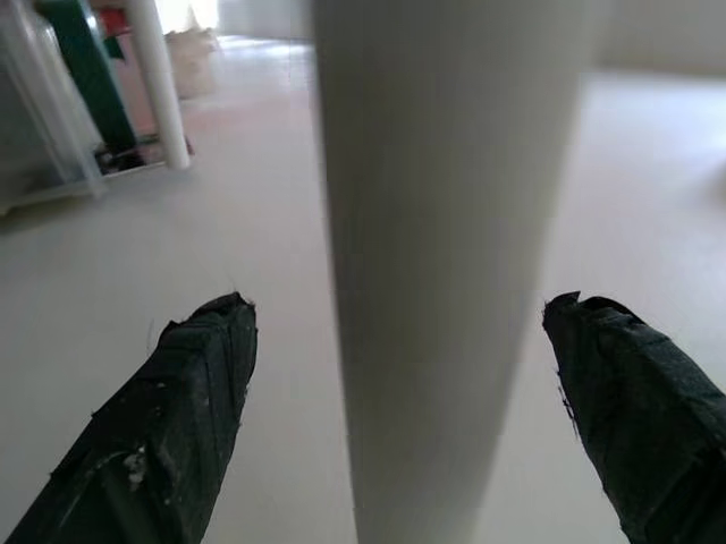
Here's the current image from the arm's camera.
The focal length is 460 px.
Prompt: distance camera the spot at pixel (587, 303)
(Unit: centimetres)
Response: 9.4 cm

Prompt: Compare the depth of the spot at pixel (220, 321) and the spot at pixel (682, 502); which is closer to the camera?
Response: the spot at pixel (682, 502)

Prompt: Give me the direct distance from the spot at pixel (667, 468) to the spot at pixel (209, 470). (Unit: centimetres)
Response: 7.0 cm

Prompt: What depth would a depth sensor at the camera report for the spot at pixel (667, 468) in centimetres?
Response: 6.5 cm

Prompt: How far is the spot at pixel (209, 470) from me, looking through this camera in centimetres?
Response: 7.7 cm

